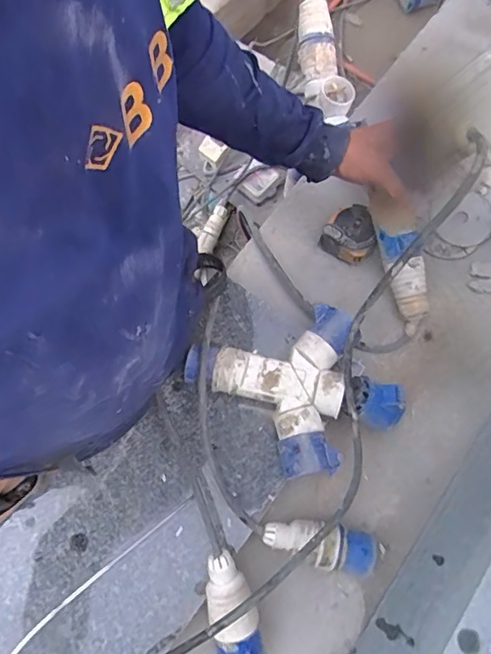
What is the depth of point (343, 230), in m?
0.658
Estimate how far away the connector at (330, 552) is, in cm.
54.5
